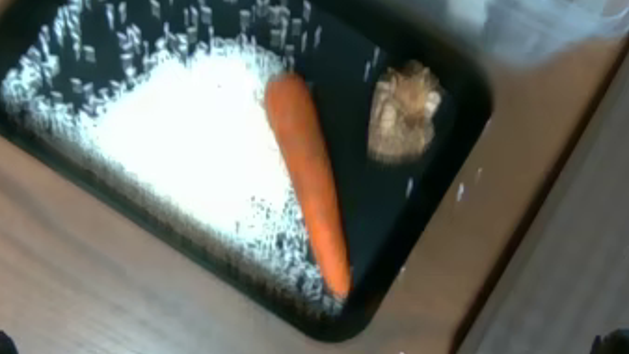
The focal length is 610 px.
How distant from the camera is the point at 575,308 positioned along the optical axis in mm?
383

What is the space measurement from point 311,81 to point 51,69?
163mm

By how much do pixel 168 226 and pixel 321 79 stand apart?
0.13 meters

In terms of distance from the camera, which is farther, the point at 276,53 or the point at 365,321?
the point at 276,53

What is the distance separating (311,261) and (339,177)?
0.06 metres

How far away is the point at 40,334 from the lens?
13.99 inches

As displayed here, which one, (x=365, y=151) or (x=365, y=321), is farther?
(x=365, y=151)

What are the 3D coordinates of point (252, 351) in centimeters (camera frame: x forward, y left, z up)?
(36.5, 3.7, -10.3)

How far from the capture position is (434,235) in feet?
1.26

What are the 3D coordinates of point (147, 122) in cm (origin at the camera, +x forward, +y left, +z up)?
(37.3, 10.3, 3.4)

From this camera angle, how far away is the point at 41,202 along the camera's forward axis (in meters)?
0.36

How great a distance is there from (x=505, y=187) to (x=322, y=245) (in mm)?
128

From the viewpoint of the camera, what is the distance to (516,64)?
40.2cm

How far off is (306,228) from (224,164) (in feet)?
0.21

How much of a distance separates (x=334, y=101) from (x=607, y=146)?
7.23 inches

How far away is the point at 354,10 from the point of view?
0.39 m

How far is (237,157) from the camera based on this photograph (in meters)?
0.38

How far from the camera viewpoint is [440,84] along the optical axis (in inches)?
15.16

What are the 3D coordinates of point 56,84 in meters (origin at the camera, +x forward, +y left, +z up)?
(0.371, 0.160, 0.057)

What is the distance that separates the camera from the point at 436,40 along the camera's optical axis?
1.190 ft

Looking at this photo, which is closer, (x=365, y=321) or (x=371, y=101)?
(x=365, y=321)
